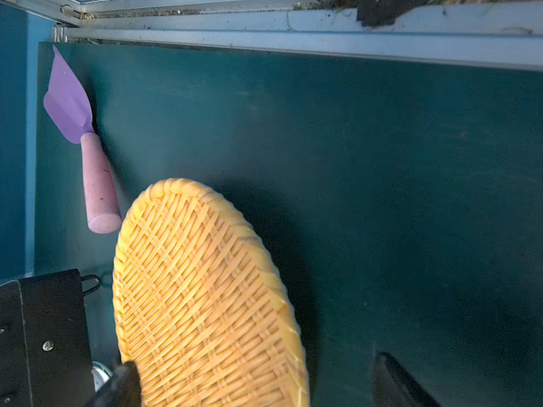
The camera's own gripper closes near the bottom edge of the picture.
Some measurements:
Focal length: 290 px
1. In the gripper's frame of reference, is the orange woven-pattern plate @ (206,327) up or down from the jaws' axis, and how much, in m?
Down: 0.057 metres
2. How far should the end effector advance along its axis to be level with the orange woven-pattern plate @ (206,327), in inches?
2.7 inches
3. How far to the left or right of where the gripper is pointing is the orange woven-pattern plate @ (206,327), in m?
Left: 0.024 metres
